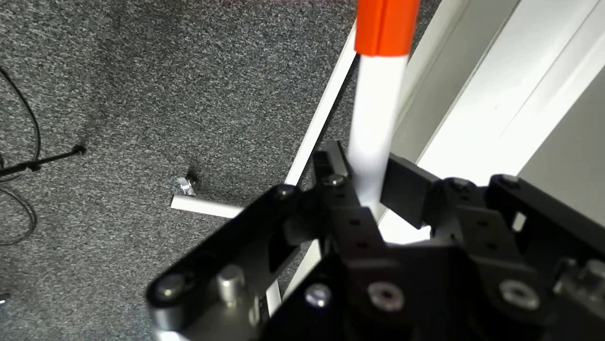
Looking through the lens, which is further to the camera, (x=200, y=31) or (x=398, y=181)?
(x=200, y=31)

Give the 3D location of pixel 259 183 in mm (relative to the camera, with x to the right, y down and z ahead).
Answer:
(-124, 44, 1063)

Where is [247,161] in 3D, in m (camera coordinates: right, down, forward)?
(-0.157, -0.026, 1.015)

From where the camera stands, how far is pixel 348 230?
0.10m

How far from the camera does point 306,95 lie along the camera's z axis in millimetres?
942

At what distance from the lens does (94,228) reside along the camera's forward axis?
103.3 cm

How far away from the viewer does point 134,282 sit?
46.24 inches

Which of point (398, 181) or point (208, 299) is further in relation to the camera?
point (398, 181)

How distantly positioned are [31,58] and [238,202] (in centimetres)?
65.3

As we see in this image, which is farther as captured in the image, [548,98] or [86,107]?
[86,107]

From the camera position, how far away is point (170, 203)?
3.404ft

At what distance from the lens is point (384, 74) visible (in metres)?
0.13

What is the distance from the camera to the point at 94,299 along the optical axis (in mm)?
1179

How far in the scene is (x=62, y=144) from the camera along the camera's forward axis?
884mm

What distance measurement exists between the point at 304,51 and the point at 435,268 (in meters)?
0.86

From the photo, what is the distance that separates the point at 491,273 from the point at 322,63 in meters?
0.89

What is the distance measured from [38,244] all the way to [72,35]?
0.68 metres

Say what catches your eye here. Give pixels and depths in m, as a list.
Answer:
- tray (500, 104): 0.298 m
